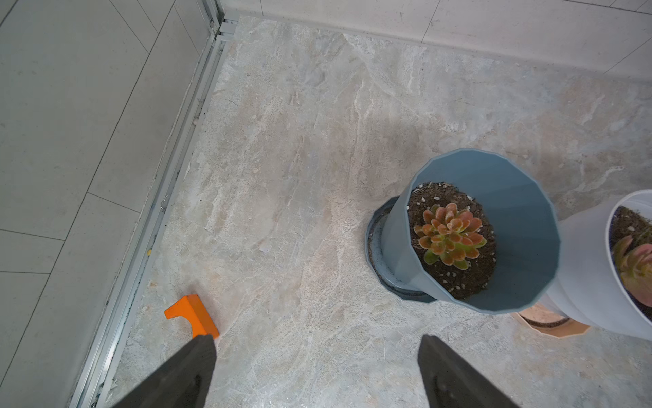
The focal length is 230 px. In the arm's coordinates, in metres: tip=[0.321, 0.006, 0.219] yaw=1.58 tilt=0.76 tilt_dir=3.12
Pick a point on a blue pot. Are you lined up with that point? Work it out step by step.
Blue pot: pixel (494, 230)
Spot straight below the gripper: (312, 304)
Error right in the picture: about 0.207 m
Error up in the picture: about 0.077 m
Picture right, in the arm's axes = (cos(yaw), sin(yaw)) = (cos(1.58), sin(1.58)) = (-0.009, 1.000)
Picture up, in the arm's axes = (-sin(yaw), cos(yaw)) = (-1.000, -0.009)
Move = error right * picture right + error up * picture up = 0.207 * (-0.009, 1.000) + 0.077 * (-1.000, -0.009) = (-0.079, 0.206) m
Target = tip + move = (0.321, 0.006) + (-0.079, 0.206) = (0.242, 0.212) m
Length of the move = sqrt((-0.079)^2 + 0.206^2) = 0.221 m
Lined up (within 0.02 m)? 0.221 >= 0.02, so no
